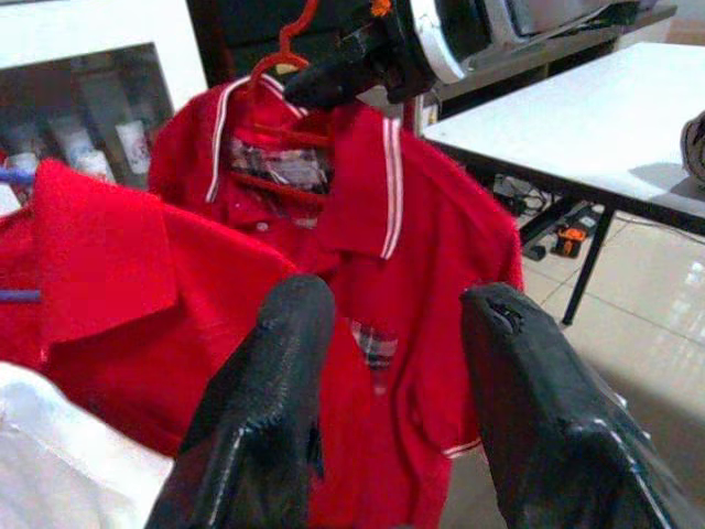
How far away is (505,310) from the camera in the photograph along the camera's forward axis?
8.2 centimetres

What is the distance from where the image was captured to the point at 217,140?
35.0cm

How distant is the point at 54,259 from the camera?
194mm

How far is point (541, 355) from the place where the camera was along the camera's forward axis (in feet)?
0.223

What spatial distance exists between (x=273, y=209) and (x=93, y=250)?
192 mm

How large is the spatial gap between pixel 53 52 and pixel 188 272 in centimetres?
49.7

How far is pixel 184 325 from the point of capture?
233mm

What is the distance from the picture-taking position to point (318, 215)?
356 millimetres

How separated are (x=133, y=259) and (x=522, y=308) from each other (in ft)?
0.597

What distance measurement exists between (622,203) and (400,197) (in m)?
0.237

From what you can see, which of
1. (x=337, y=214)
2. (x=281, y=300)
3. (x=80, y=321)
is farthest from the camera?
(x=337, y=214)

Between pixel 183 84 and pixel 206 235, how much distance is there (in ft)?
1.766

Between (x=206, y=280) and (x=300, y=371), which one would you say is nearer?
(x=300, y=371)

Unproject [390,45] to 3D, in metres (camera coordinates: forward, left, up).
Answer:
(0.242, -0.018, 0.119)

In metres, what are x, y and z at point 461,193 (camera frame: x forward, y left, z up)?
(0.291, -0.067, 0.046)

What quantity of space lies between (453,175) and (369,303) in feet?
0.426

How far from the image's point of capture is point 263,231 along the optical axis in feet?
1.267

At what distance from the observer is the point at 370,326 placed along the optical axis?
37.8 cm

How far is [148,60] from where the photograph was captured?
0.627 meters

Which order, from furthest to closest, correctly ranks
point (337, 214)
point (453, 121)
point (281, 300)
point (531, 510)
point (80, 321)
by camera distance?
point (453, 121) → point (337, 214) → point (80, 321) → point (281, 300) → point (531, 510)

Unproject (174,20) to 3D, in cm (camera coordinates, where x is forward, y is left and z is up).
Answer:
(60.7, 25.0, 33.3)

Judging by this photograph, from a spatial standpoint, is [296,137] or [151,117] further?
[151,117]

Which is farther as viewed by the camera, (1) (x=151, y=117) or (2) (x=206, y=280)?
(1) (x=151, y=117)
